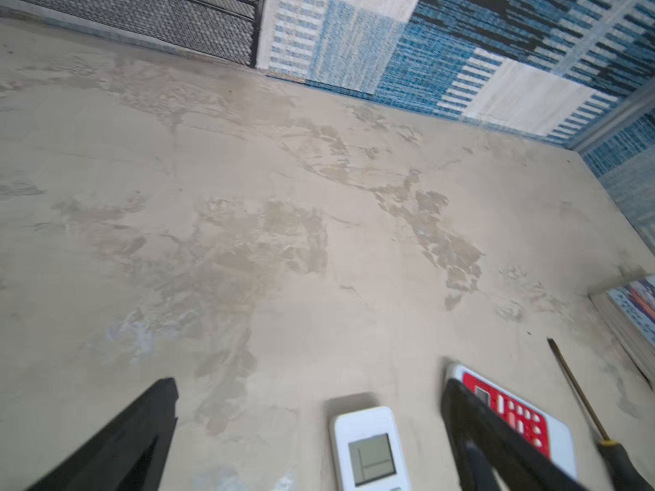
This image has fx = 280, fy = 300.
closer to viewer pixel (434, 186) vs pixel (244, 342) = Pixel (244, 342)
excess range of pixel (628, 73) relative to pixel (312, 236) = 27.0 cm
pixel (405, 123) observed depth = 48.3 cm
pixel (68, 372) depth from viewpoint = 18.2 cm
est. distance pixel (628, 73) to pixel (244, 342) = 84.1 cm
true distance pixel (434, 186) to pixel (68, 372) = 45.3 cm
pixel (623, 97) distance from viewpoint = 62.8 cm
